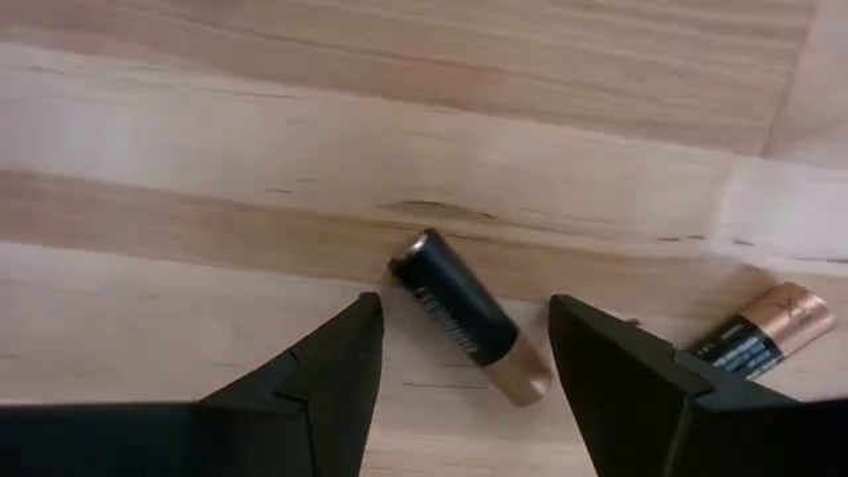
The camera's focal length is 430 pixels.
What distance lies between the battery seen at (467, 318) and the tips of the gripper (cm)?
1.1
